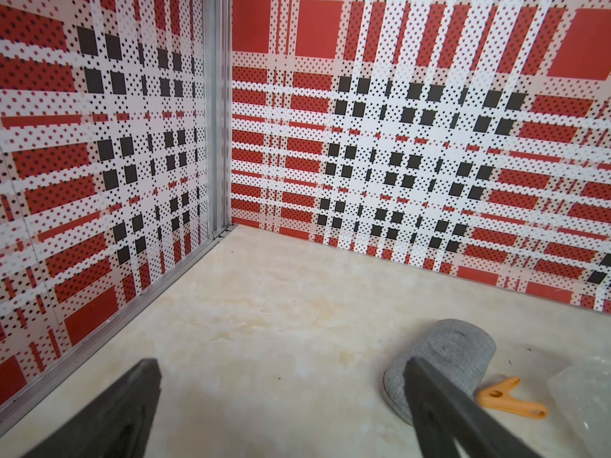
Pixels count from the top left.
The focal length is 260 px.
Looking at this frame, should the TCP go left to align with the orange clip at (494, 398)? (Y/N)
N
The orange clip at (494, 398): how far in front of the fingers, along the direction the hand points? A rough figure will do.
9cm ahead.
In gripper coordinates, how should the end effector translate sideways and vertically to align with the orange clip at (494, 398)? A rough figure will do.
Shift 21cm to the right and 16cm down.
